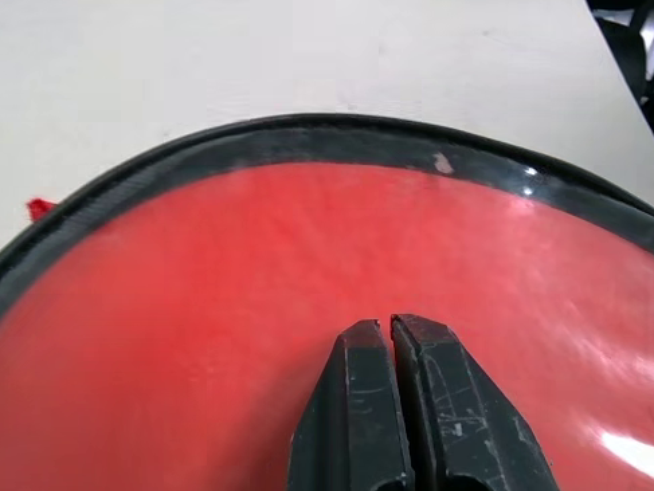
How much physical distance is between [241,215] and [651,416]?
0.355 feet

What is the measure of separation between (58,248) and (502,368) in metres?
0.107

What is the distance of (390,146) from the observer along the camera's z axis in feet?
0.521

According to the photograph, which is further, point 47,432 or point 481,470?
point 47,432

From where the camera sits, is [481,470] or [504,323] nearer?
[481,470]

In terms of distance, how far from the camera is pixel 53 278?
0.119m

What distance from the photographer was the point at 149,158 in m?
0.147

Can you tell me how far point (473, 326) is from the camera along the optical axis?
0.124 meters

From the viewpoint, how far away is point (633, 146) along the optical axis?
21.7cm

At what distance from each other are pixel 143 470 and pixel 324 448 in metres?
0.045

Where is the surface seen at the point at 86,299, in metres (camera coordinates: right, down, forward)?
(-0.053, 0.012, 0.116)

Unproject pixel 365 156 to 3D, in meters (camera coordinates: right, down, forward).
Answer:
(0.011, -0.026, 0.157)

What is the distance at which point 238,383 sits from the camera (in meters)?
0.105

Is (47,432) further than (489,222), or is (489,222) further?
(489,222)

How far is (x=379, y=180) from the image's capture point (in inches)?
6.02

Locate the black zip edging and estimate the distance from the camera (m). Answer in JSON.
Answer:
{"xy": [308, 132], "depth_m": 0.158}

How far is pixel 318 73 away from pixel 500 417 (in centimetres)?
19.7

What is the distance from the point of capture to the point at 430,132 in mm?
162
